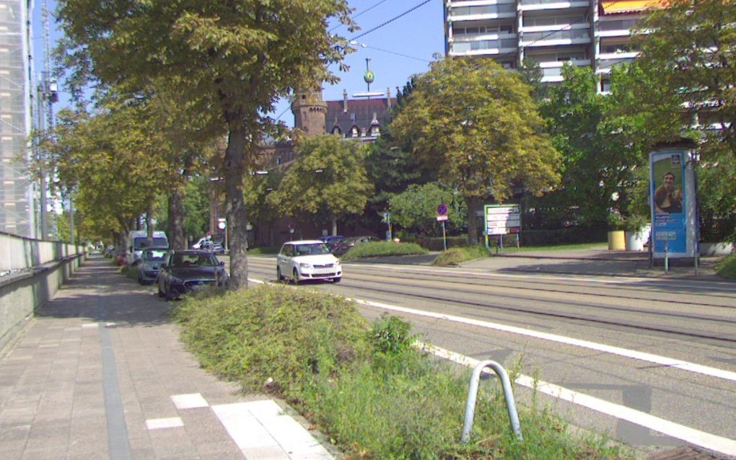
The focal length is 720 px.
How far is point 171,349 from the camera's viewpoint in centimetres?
972

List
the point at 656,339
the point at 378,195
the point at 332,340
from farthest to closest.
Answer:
the point at 378,195 → the point at 656,339 → the point at 332,340

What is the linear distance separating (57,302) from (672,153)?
64.1ft

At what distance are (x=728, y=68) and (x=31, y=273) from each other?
19613 mm

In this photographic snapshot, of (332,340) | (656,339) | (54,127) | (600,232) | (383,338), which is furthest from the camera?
(600,232)

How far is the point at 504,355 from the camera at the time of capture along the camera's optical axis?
8.73 metres

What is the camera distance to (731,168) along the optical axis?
27.1m

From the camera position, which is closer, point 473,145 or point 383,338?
point 383,338

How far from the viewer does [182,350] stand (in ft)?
31.4

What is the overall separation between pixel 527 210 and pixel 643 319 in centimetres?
4284

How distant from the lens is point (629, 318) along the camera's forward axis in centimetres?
1103

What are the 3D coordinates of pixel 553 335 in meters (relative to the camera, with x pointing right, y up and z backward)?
(2.57, -1.41, -9.85)

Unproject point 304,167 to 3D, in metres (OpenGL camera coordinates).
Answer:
(-5.58, 5.27, -62.93)

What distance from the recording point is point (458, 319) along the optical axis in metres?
12.0

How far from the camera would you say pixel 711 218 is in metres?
29.4

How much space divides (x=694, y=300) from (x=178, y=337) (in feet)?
30.3

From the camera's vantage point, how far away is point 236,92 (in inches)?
510

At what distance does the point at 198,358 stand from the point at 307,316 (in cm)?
142

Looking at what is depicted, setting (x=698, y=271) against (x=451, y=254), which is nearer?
(x=698, y=271)

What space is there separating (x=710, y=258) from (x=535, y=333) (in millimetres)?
17825

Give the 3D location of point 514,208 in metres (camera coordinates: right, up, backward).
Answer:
(9.98, 1.45, -48.86)

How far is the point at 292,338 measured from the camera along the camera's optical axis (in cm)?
783

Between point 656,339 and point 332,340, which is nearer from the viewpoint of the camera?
point 332,340
